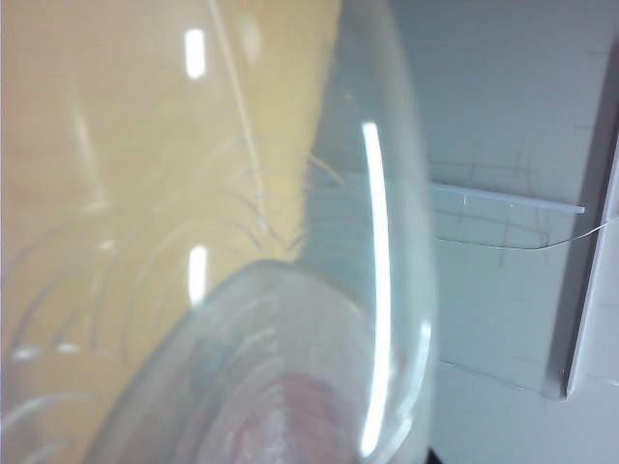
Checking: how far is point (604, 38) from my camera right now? It's roughly 1.49 metres from the lens.
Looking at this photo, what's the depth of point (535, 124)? Looks like 1.53 metres.
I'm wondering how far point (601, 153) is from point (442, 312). They're about 0.75 metres apart.
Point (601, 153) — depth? 1.47 metres or so.
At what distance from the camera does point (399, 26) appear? It's 1.68 metres away.
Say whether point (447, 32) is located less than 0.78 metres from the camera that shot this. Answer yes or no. no
